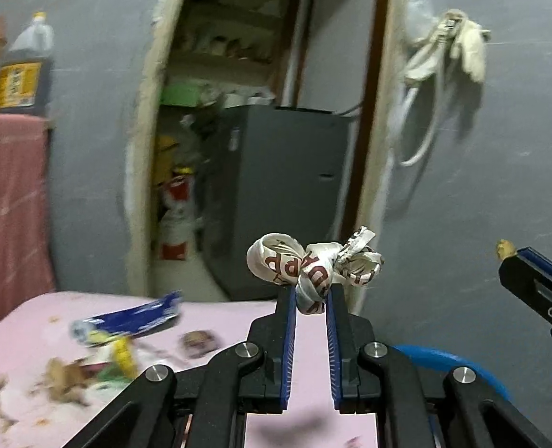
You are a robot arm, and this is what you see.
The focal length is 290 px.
Depth reading at the spot at pixel (x=534, y=240), in centimetres? Leave out the unit.
49.7
Depth reading at the spot at pixel (x=486, y=279), in centimetres? Leave out the unit.
62.3
Depth reading at the spot at pixel (x=175, y=365), in centimetres? Leave out the unit.
25.7
Depth reading at the spot at pixel (x=296, y=189), in centimetres? Leave out the unit.
119.2
Depth reading at the spot at pixel (x=217, y=235), in centimetres? Leave out the unit.
133.2
Depth reading at the spot at pixel (x=76, y=114), in centimetres? Leave out the unit.
51.1
How far off is the spot at pixel (x=375, y=147) from whoever took this picture, in centimetres? Leave out the unit.
87.5
